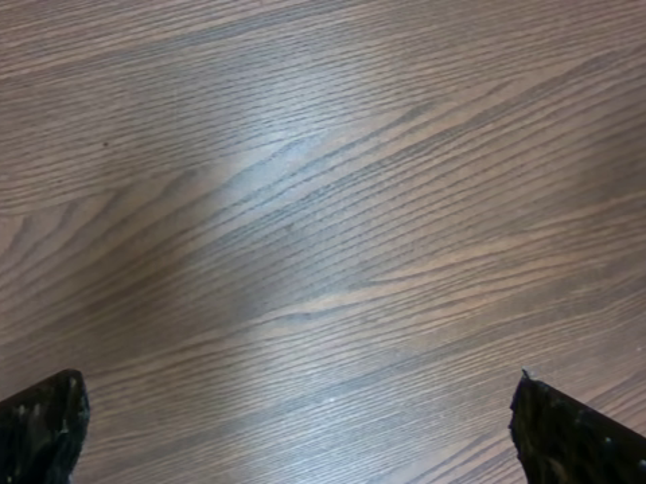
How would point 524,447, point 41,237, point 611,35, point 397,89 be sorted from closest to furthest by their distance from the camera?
point 524,447 < point 41,237 < point 397,89 < point 611,35

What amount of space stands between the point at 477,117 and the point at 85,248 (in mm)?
312

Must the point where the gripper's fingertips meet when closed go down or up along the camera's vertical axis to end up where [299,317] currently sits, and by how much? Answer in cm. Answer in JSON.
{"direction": "down", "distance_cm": 2.5}

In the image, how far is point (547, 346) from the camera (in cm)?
38.5

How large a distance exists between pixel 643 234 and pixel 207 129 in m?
0.382

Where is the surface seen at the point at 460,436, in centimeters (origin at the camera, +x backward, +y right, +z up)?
(-37.8, 11.8, -16.7)

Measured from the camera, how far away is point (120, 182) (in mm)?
303

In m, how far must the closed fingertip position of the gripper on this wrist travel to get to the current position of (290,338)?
0.248

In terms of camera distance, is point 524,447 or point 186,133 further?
point 186,133

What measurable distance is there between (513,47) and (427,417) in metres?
0.310

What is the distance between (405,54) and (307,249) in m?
0.167

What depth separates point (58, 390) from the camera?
82mm

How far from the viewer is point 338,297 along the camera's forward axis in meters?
0.344

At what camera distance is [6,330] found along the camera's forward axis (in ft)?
0.977

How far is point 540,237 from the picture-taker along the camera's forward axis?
1.225ft

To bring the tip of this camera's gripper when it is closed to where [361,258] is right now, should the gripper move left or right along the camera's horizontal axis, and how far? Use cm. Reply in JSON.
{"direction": "right", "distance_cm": 3.4}

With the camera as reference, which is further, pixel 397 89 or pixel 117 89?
pixel 397 89

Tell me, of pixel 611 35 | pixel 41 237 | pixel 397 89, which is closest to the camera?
pixel 41 237

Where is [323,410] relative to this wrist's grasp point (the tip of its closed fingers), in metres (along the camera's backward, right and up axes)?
(-0.256, 0.005, -0.102)

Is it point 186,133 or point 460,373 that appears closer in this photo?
point 186,133

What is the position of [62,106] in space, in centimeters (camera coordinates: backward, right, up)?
(-29.1, -17.9, 9.3)

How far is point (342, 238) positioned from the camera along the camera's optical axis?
33.9 centimetres

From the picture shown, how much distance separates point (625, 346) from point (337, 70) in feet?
1.155

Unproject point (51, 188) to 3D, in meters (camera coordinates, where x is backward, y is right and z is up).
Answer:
(-0.295, -0.188, 0.037)

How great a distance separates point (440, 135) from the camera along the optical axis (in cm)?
34.7

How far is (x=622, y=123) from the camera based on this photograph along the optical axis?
378 mm

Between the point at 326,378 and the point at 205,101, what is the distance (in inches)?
9.05
